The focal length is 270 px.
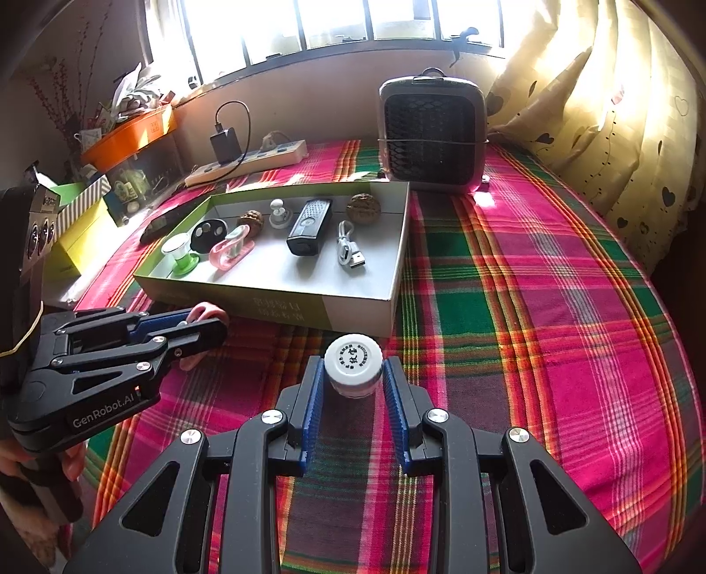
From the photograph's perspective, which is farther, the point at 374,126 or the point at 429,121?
the point at 374,126

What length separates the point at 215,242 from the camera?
25.3cm

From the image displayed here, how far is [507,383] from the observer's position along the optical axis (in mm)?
132

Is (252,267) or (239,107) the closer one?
(252,267)

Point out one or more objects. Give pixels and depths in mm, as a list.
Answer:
- small white-capped jar (354, 364): 118 mm
- box (282, 304): 162 mm

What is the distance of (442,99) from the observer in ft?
0.661

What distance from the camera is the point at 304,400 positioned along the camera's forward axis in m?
0.088

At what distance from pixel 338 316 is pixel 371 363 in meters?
0.048

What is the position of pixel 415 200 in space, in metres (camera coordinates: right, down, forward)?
(0.069, -0.103, 0.275)

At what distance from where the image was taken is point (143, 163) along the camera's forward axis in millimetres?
439

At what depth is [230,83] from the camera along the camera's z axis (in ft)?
1.450

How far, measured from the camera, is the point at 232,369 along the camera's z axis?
16.4cm

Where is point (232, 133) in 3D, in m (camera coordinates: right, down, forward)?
(-0.231, -0.317, 0.424)

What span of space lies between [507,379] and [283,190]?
264mm

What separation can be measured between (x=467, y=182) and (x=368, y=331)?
203 millimetres

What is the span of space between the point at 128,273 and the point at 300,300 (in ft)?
1.008

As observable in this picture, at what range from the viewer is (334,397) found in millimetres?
145

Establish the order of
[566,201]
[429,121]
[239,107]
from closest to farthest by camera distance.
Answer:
[429,121]
[566,201]
[239,107]
